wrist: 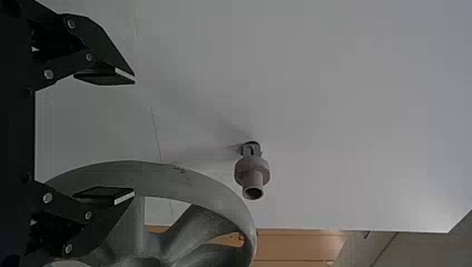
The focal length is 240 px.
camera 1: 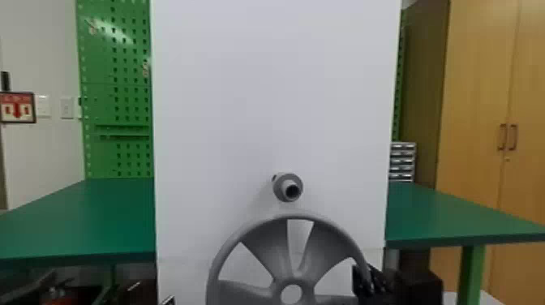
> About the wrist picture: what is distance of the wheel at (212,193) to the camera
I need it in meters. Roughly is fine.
0.25 metres
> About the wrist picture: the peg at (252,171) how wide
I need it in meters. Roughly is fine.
0.07 metres
